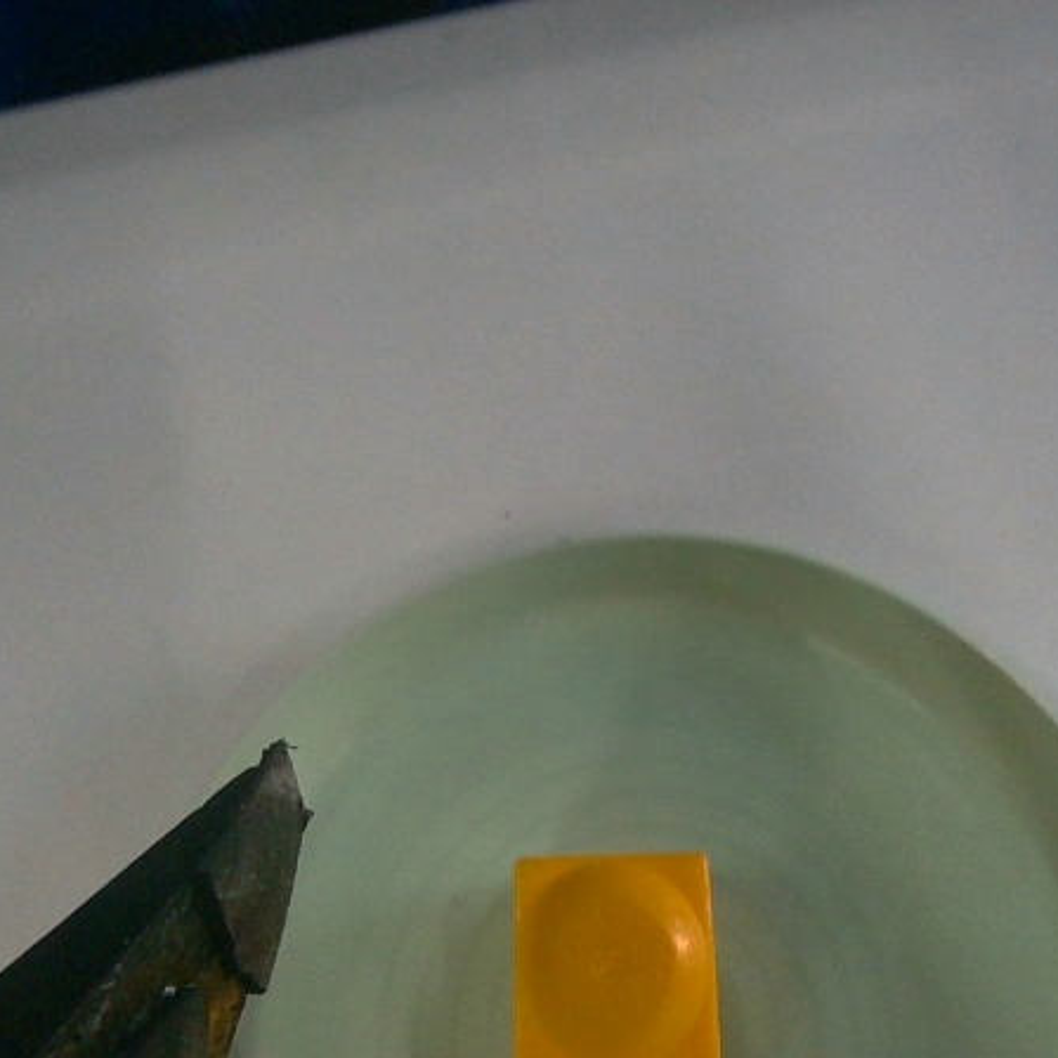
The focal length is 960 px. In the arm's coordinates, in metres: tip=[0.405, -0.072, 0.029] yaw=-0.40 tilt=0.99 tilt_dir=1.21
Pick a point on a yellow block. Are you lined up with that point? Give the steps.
Yellow block: at (619, 983)
Where the gripper would land if it went straight down: (686, 853)
Error right in the picture ≈ -0.010 m
Error up in the picture ≈ -0.015 m
Picture right, in the arm's axes = (cos(yaw), sin(yaw)) = (cos(-0.40), sin(-0.40)) = (0.921, -0.389)
Picture up, in the arm's axes = (-sin(yaw), cos(yaw)) = (0.389, 0.921)
Move = error right × picture right + error up × picture up = -0.010 × (0.921, -0.389) + (-0.015) × (0.389, 0.921) = (-0.015, -0.010) m
New position = tip + move = (0.405, -0.072) + (-0.015, -0.010) = (0.390, -0.082) m
Length of the move = √((-0.015)² + (-0.010)²) = 0.018 m
Lined up (within 0.02 m)? 0.018 < 0.02, so yes
